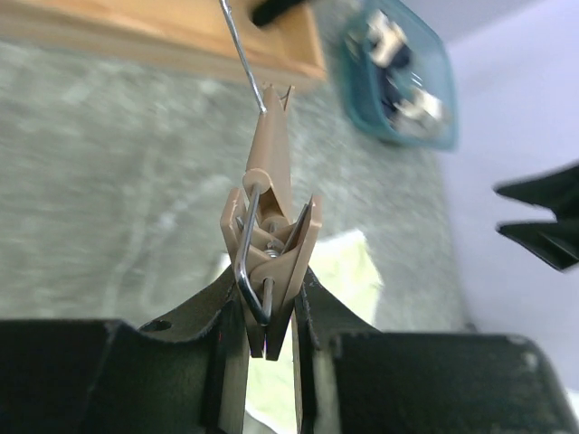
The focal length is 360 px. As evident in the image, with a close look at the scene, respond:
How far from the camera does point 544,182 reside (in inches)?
15.20

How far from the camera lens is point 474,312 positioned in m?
0.87

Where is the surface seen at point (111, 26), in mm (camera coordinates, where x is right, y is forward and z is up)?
(-143, 284, 156)

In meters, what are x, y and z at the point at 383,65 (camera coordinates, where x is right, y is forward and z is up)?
(0.171, 0.635, 0.277)

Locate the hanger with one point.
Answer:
(272, 154)

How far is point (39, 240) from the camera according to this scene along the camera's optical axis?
0.27 meters

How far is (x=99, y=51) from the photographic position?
1.025 feet

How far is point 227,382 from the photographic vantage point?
74 mm

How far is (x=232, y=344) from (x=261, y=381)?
0.34 meters

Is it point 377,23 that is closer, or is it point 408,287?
point 377,23

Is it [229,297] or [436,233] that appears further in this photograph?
[436,233]

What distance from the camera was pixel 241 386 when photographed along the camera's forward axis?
0.09 meters

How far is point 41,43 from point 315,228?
0.31 m

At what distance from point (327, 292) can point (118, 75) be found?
1.071 ft

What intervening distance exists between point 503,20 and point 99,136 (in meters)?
0.93

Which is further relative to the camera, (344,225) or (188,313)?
(344,225)

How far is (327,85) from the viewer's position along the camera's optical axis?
57.4 centimetres

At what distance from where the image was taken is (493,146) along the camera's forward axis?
0.84m
